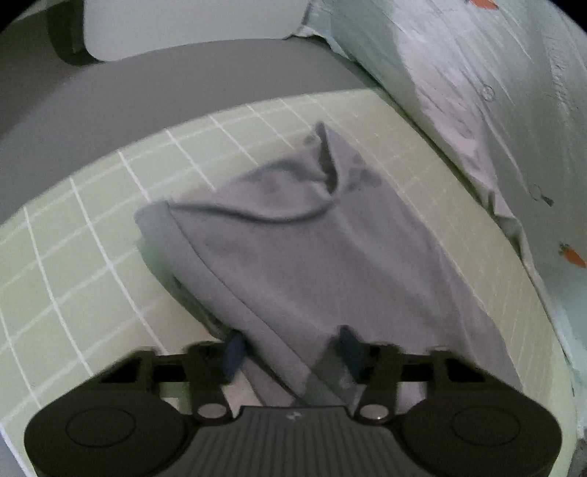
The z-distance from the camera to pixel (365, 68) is 39 centimetres.
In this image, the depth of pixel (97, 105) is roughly 19 centimetres.
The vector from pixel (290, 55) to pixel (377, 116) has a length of 18 centimetres.
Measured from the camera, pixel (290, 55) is 36 centimetres away.
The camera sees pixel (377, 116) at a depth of 36 centimetres.
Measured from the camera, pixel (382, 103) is 39 centimetres away.
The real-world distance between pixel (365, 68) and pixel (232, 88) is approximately 27 centimetres.
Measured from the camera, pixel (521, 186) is 34 centimetres away.
